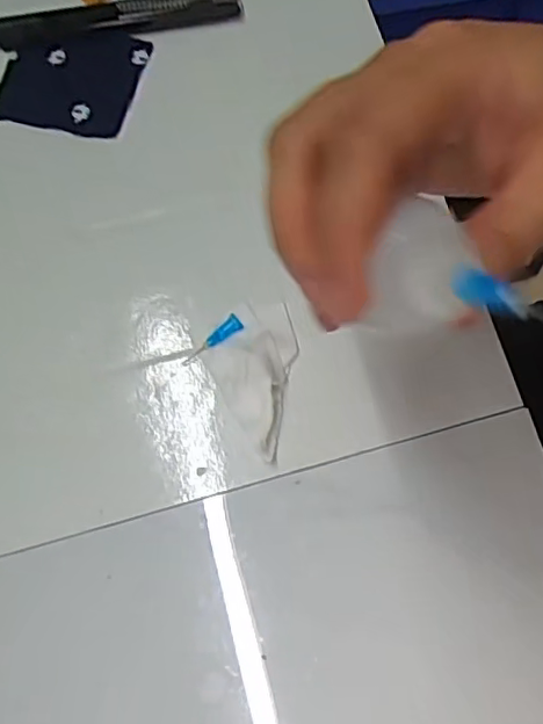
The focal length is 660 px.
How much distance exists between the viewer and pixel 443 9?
0.74 metres

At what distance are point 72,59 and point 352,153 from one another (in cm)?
24.7

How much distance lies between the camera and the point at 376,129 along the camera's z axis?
6.02 inches

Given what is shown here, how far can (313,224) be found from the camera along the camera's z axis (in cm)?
16.8

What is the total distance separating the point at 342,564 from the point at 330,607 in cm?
1.8

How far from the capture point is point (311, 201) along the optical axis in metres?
0.17

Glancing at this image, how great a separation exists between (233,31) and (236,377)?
186 millimetres

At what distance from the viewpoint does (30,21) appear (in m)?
0.35

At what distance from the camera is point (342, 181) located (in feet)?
0.50

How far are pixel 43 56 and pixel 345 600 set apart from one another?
11.50 inches

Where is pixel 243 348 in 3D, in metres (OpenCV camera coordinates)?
(-0.011, -0.004, 0.282)

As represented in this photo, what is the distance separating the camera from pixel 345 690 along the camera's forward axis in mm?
250

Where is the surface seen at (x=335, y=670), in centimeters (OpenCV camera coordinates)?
(2.6, 12.4, 25.1)

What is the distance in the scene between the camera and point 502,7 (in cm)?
73.3

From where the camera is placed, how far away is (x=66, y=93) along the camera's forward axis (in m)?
0.34

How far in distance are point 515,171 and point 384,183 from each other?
43mm

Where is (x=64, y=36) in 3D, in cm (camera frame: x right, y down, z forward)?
(-9.6, -15.3, 34.9)

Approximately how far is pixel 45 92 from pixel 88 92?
2.0cm
